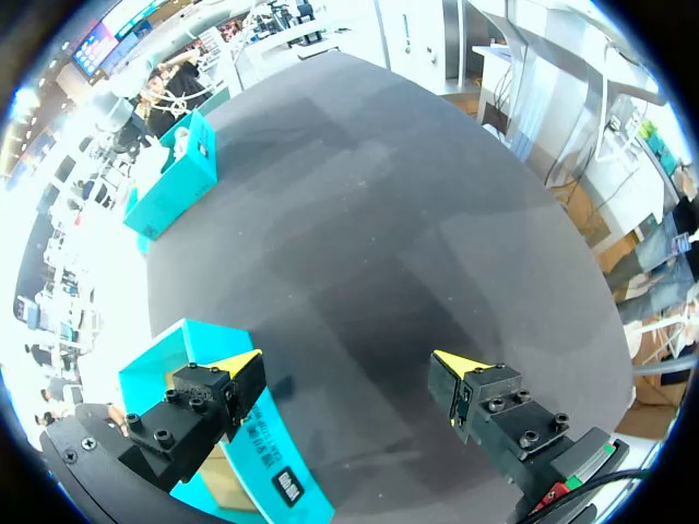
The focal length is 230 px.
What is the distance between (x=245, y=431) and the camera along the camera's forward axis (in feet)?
0.70

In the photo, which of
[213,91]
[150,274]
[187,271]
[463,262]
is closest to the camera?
[463,262]

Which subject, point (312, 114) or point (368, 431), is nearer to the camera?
point (368, 431)

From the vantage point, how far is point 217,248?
1.448 feet

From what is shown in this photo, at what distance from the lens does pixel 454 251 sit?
1.088 feet

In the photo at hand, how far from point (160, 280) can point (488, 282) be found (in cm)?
73.2

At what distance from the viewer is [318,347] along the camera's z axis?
329 mm

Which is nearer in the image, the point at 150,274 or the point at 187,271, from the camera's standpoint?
the point at 187,271

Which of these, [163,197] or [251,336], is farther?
[163,197]

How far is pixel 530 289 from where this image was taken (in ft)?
0.92

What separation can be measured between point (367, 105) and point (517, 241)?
0.49 meters

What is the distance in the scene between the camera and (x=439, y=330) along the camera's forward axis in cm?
30.0

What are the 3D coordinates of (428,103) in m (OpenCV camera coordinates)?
(0.210, -0.426, 0.463)

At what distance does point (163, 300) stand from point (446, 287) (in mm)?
622

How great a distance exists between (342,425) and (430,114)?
659 mm

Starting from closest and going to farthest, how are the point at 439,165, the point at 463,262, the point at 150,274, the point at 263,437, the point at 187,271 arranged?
the point at 263,437, the point at 463,262, the point at 439,165, the point at 187,271, the point at 150,274

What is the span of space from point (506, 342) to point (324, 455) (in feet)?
1.06

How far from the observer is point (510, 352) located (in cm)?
26.2

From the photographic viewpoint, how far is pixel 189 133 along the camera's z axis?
44.6cm

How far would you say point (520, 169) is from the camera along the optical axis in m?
0.35

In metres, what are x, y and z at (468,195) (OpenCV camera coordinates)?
(0.213, -0.126, 0.356)

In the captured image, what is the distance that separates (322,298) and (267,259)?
13.3cm

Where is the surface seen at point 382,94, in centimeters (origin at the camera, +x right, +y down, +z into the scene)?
(9.8, -48.2, 50.9)
